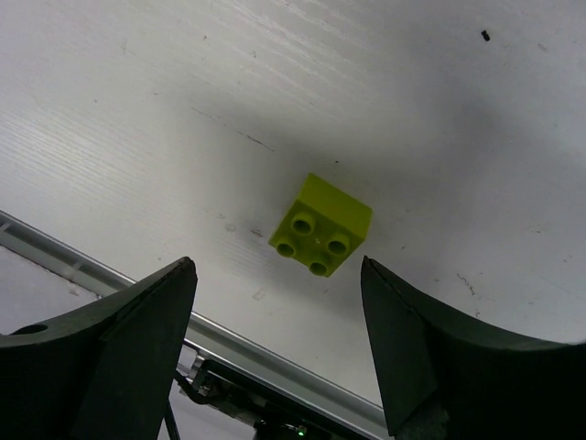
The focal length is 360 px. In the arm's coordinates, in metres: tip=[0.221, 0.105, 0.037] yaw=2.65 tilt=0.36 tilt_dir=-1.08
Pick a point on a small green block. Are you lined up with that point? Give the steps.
Small green block: at (324, 225)
Where the gripper would land: (282, 255)
Error right in the picture ≈ 0.017 m
Error up in the picture ≈ 0.018 m
Picture right, in the arm's axes = (cos(yaw), sin(yaw)) = (cos(2.65), sin(2.65)) = (-0.882, 0.472)
Picture up, in the arm's axes = (-sin(yaw), cos(yaw)) = (-0.472, -0.882)
Move = error right × picture right + error up × picture up = 0.017 × (-0.882, 0.472) + 0.018 × (-0.472, -0.882) = (-0.023, -0.008) m
Target = tip + move = (0.221, 0.105) + (-0.023, -0.008) = (0.198, 0.097) m
Length of the move = √((-0.023)² + (-0.008)²) = 0.024 m
Lined up (within 0.02 m)? 0.024 ≥ 0.02, so no
